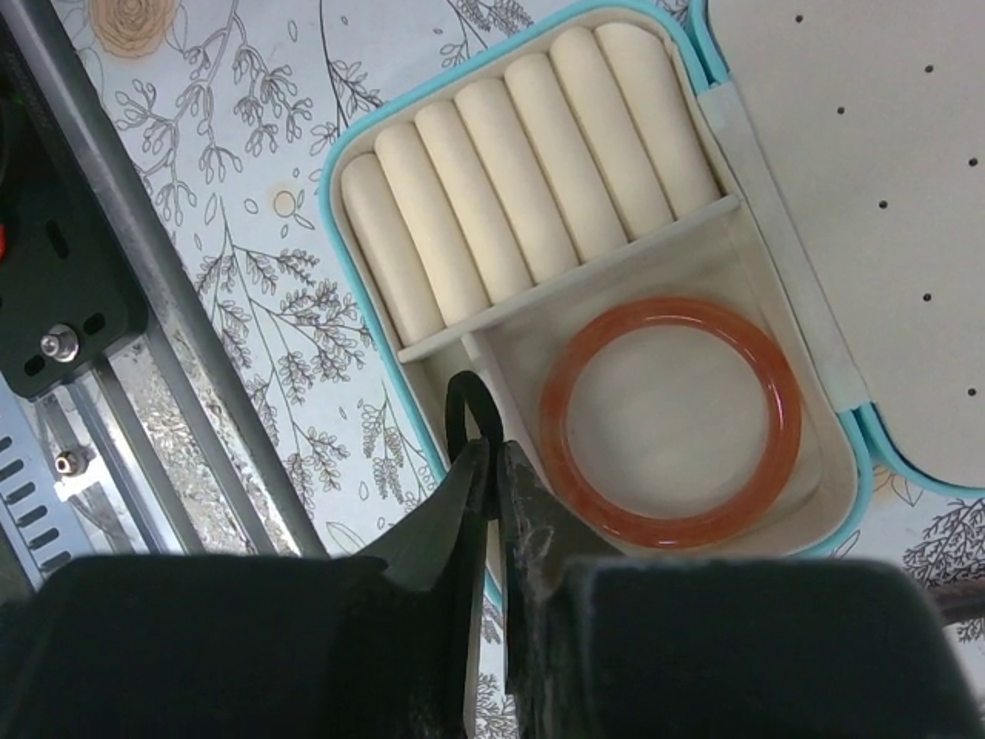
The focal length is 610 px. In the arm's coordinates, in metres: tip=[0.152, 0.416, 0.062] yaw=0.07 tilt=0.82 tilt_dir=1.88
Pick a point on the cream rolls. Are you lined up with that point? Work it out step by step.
Cream rolls: pixel (508, 170)
Spot straight below the gripper: (525, 427)
Error right in the image: about -0.003 m
Error up in the image: about 0.074 m
Image right, in the arm's axes = (cos(yaw), sin(yaw)) = (cos(0.07), sin(0.07)) = (0.998, 0.070)
Image up, in the arm's axes = (-sin(yaw), cos(yaw)) = (-0.070, 0.998)
Move = error right * image right + error up * image up = -0.003 * (0.998, 0.070) + 0.074 * (-0.070, 0.998) = (-0.008, 0.074) m
Goal = tip + move = (0.152, 0.416) + (-0.008, 0.074) = (0.144, 0.490) m
Distance to move = sqrt((-0.008)^2 + 0.074^2) = 0.074 m
Lined up (within 0.02 m)? 0.074 >= 0.02, so no
